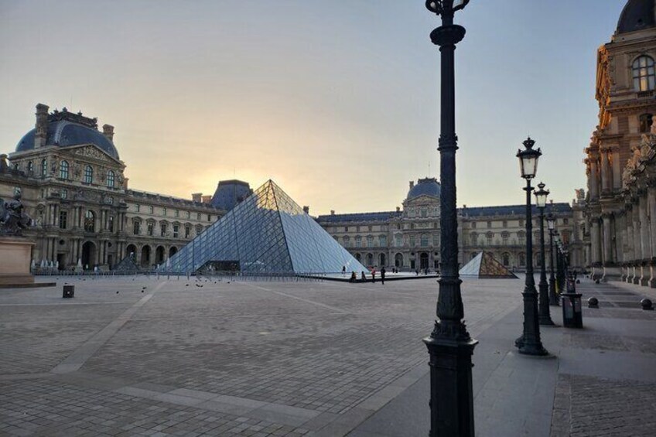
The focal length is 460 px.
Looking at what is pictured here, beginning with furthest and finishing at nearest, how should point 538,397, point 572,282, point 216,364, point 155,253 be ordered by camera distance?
1. point 155,253
2. point 572,282
3. point 216,364
4. point 538,397

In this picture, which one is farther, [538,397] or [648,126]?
[648,126]

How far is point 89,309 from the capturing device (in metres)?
12.4

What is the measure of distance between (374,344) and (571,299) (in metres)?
4.86

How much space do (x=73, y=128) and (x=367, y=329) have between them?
62675 mm

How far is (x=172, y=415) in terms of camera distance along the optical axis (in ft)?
13.3

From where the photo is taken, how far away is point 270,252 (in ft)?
118

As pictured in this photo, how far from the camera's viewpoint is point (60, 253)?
5525cm

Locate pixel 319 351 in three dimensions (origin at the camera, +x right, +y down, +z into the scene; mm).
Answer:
(-133, 1994, 6887)

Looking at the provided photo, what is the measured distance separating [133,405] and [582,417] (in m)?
4.12

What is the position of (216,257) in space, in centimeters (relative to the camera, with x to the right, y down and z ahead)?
(-943, 326, 3878)

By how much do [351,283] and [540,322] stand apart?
65.1 feet

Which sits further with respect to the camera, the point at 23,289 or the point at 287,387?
the point at 23,289

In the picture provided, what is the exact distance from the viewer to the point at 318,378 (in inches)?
210

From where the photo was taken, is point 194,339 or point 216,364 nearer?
point 216,364

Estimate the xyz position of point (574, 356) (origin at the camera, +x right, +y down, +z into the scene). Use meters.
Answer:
(3.63, 2.04, 6.77)

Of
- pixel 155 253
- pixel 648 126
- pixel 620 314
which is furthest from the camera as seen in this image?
pixel 155 253

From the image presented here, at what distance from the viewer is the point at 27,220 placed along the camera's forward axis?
75.5 feet

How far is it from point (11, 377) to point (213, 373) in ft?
7.39

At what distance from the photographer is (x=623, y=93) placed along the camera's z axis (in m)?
32.5

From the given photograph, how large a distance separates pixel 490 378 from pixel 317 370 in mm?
2068

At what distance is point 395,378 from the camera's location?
5.38 m

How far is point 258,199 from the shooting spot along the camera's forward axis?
42.6 meters
